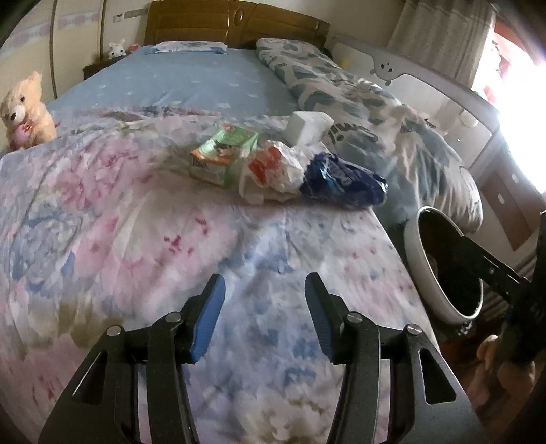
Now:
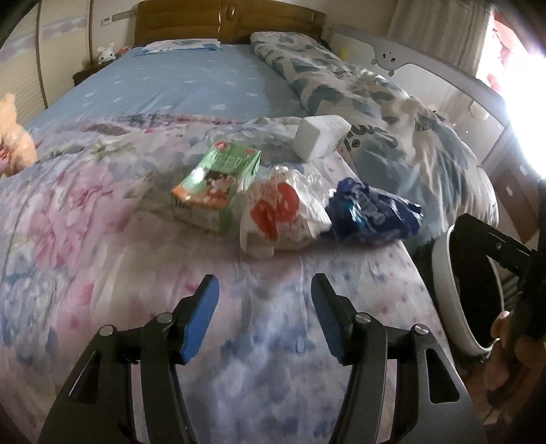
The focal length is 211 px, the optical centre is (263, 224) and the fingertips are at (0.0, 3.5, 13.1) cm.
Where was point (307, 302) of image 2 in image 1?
[288, 238]
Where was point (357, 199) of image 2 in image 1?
[328, 165]
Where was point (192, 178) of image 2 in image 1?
[206, 146]
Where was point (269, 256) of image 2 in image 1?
[260, 202]
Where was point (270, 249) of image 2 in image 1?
[261, 196]
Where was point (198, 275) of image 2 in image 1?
[205, 212]
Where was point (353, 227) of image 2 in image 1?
[323, 183]
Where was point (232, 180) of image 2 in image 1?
[236, 148]
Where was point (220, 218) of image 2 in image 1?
[225, 175]
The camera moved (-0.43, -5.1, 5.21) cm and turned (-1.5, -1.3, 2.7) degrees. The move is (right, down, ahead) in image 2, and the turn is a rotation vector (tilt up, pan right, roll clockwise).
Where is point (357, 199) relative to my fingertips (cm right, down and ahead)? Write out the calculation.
In image 1: (328, 165)
Lens distortion: too large to triangulate
Estimated depth ≈ 15.2 cm
Right of the camera ≈ 7.4 cm
Down from the camera ≈ -1.9 cm
From the fingertips = (right, down, depth) - fingertips = (7.4, -1.9, 15.2) - (0.0, 3.5, 13.1) = (7.4, -5.4, 2.1) cm
Between the fingers? no
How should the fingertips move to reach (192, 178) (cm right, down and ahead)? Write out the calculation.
In image 1: (206, 146)
Lens distortion: too large to triangulate
Estimated depth ≈ 16.2 cm
Right of the camera ≈ -5.7 cm
Down from the camera ≈ -3.7 cm
From the fingertips = (right, down, depth) - fingertips = (-5.7, -3.7, 16.2) - (0.0, 3.5, 13.1) = (-5.7, -7.2, 3.1) cm
Between the fingers? no
